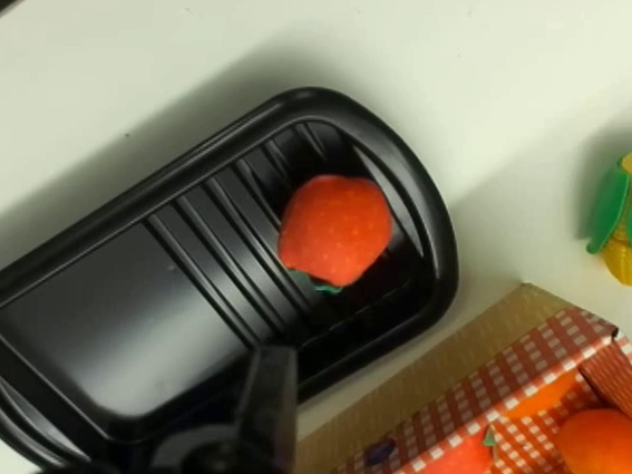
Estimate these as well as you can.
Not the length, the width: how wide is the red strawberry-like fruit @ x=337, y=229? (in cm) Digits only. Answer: 5.1
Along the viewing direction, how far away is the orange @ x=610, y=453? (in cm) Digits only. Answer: 47.0
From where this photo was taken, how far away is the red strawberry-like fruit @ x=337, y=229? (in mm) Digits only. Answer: 377
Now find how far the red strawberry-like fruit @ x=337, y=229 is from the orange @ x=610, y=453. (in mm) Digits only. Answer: 219
